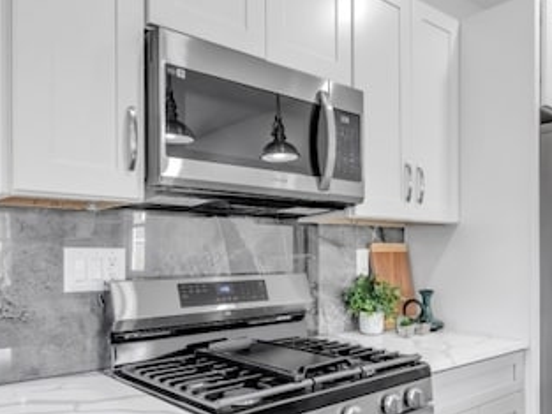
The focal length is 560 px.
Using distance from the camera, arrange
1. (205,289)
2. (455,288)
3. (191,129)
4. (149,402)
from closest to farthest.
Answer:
1. (149,402)
2. (191,129)
3. (205,289)
4. (455,288)

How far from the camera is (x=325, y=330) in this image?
2.36 metres

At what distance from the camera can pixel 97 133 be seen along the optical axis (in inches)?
59.6

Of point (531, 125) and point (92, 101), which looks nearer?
point (92, 101)

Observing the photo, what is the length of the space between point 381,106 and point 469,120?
0.53 meters

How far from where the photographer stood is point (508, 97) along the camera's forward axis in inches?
90.6

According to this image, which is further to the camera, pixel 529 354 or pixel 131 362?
pixel 529 354

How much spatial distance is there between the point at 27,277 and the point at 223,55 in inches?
33.3

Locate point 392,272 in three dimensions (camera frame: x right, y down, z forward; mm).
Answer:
(569, 320, 2633)

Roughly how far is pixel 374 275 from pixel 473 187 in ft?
1.96

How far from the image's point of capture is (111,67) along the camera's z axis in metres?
1.55

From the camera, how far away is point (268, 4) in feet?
6.13

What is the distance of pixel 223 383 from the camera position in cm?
143

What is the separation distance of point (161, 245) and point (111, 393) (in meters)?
0.58

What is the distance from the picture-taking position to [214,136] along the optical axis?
1.63 m

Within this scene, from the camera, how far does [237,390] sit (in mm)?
1347

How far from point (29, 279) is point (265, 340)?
0.82m

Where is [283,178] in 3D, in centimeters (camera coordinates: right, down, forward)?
(3, -8, 175)

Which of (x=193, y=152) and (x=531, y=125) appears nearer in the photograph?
(x=193, y=152)

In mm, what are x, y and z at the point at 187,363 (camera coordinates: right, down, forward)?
(-262, 479, 1680)

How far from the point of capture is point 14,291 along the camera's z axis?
5.35ft

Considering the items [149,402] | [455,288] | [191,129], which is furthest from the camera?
[455,288]

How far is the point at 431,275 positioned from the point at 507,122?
766mm
